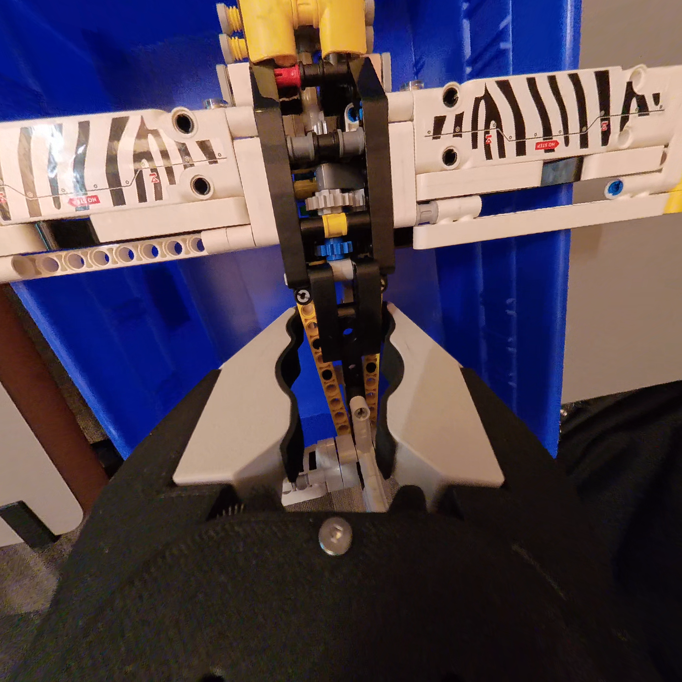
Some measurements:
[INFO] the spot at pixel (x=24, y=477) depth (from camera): 0.213 m
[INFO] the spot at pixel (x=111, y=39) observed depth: 0.148 m
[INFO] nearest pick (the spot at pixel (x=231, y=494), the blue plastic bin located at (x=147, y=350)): the spot at pixel (x=231, y=494)
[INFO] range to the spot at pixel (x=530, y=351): 0.152 m
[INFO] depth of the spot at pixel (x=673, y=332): 0.268 m
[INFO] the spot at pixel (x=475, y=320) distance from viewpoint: 0.190 m
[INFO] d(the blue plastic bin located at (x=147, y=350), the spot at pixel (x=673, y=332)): 0.435 m
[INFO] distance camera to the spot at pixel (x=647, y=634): 0.276 m
